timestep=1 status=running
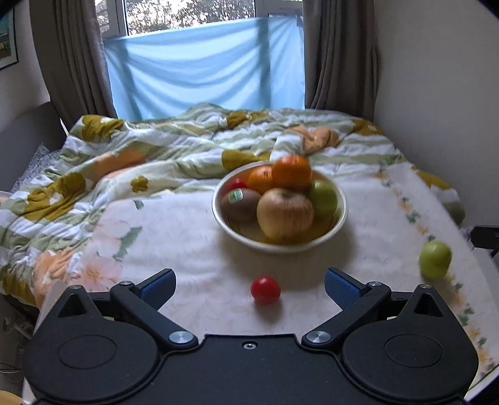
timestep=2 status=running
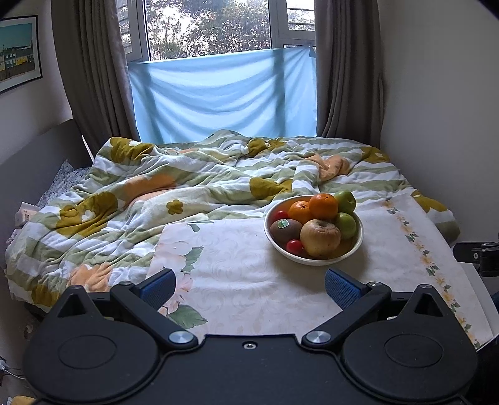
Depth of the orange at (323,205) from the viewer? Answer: 40.7 cm
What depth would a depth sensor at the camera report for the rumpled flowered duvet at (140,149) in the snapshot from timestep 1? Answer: 82.8 cm
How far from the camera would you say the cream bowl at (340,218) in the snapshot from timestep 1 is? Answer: 29.7 cm
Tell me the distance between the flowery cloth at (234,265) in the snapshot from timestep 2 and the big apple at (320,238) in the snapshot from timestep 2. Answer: 16.0 cm
